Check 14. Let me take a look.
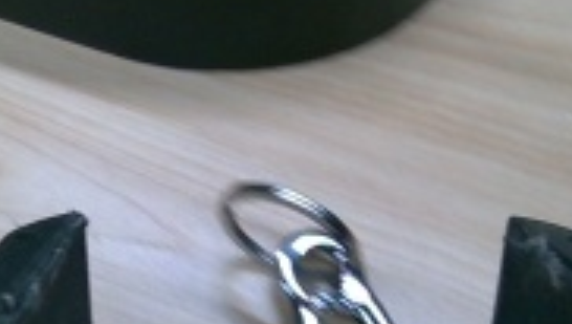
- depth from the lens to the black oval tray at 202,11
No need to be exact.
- Approximately 17 centimetres
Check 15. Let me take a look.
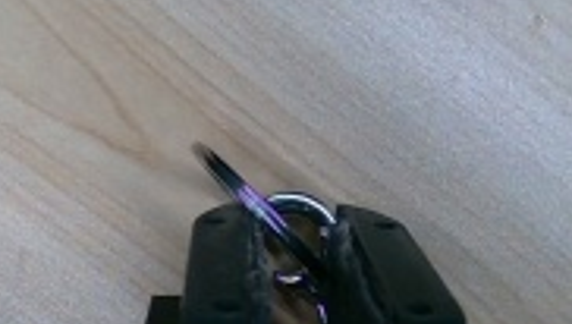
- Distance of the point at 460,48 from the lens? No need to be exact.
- Approximately 13 centimetres
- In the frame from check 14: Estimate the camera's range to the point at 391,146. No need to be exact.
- Approximately 17 centimetres
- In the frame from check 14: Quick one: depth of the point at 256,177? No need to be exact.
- Approximately 16 centimetres
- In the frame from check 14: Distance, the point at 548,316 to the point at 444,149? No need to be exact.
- Approximately 9 centimetres
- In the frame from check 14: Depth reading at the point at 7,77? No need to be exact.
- Approximately 18 centimetres
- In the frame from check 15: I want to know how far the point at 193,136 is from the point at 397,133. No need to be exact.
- Approximately 4 centimetres
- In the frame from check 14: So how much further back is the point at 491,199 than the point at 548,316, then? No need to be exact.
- Approximately 8 centimetres
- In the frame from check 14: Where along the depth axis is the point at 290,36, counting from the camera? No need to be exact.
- Approximately 17 centimetres
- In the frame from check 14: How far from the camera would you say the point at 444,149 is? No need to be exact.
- Approximately 17 centimetres
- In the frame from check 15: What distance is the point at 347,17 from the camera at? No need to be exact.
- Approximately 13 centimetres
